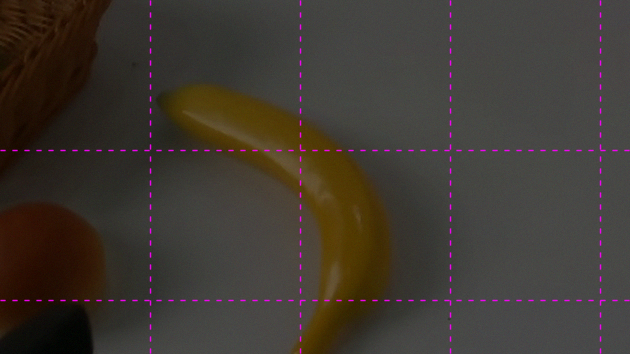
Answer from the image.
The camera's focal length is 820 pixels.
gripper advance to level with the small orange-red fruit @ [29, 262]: 23 centimeters
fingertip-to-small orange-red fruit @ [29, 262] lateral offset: left: 17 centimeters
